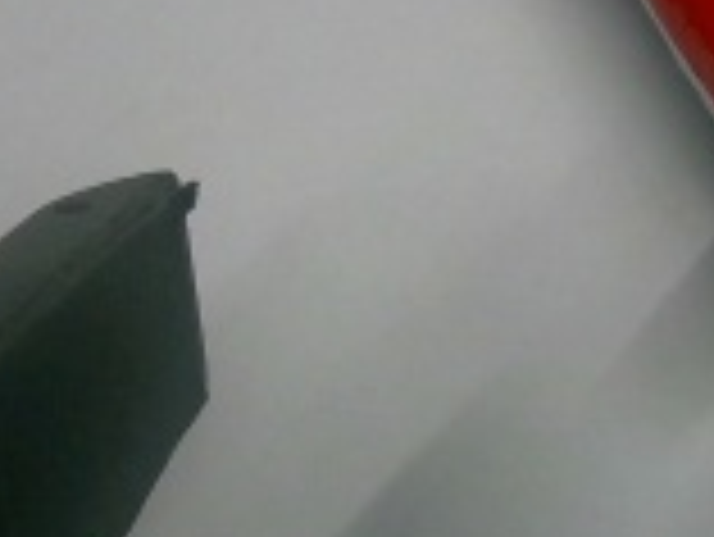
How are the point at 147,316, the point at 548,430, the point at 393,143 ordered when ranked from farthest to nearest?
the point at 393,143 > the point at 548,430 > the point at 147,316

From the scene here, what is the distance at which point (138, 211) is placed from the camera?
0.315ft

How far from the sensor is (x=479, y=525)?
118 mm

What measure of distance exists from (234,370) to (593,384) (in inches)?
1.87

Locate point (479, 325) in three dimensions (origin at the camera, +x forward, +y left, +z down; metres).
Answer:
(0.134, -0.017, 0.008)

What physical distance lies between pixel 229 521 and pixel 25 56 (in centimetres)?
9.4

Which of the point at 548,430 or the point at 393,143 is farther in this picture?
the point at 393,143

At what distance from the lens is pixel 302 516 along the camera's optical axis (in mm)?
123

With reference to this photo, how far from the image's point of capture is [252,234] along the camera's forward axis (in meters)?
0.149

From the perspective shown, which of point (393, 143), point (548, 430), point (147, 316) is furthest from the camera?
point (393, 143)

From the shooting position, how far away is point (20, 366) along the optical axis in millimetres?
77

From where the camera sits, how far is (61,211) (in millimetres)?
97

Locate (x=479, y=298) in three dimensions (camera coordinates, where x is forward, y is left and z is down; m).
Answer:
(0.137, -0.017, 0.004)

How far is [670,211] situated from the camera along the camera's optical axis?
14.0cm

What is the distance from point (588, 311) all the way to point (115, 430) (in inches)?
2.69

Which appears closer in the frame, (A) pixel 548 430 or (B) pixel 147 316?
(B) pixel 147 316

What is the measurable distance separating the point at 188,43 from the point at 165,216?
83mm

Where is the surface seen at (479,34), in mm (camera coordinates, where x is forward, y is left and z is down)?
(167, -21, -40)

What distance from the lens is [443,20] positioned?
170 millimetres

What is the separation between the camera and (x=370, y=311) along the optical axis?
0.453 feet

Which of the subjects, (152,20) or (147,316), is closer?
(147,316)

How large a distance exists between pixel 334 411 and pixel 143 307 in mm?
42

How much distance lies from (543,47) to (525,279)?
4.7 cm
